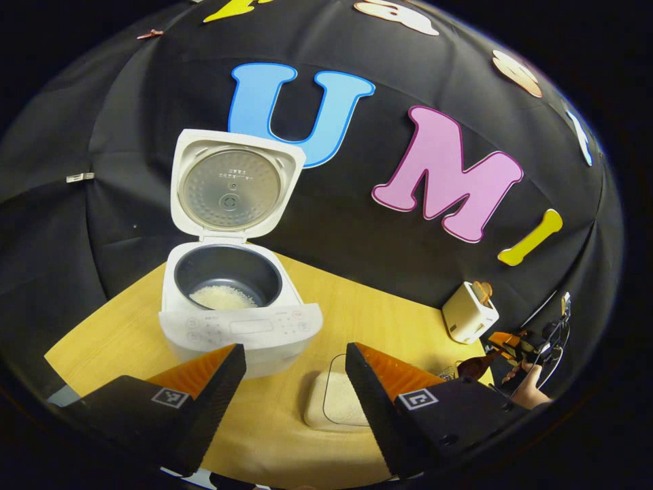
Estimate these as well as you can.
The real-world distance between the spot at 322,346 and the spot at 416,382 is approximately 42.0cm.
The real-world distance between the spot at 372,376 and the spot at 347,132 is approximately 49.2cm.
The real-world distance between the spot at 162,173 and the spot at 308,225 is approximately 52.1cm.
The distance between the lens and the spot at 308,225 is 61.2cm.
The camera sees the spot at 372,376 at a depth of 9.8cm.
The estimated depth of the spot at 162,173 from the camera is 52.1cm.
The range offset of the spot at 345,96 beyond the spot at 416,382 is 28.5cm.
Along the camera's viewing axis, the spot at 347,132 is 42.6cm out.
